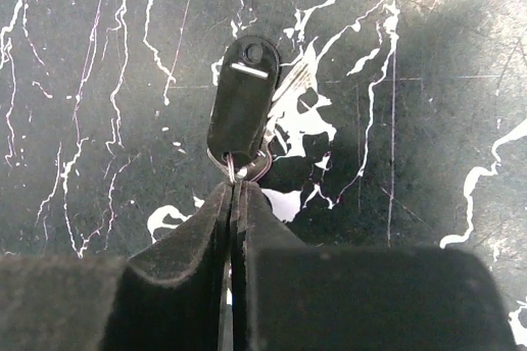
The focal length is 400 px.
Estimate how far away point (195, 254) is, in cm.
7.9
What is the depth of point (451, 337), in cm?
3.0
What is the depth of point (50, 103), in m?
0.19
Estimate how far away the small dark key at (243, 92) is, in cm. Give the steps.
Actual size ≈ 4.3 cm
Edges: (229, 152), (258, 36)
Size in the image = sqrt((258 - 229)^2 + (152 - 36)^2) = 120 px
Depth = focal length * actual size / size in the image = 400 * 4.3 / 120 = 14.3 cm
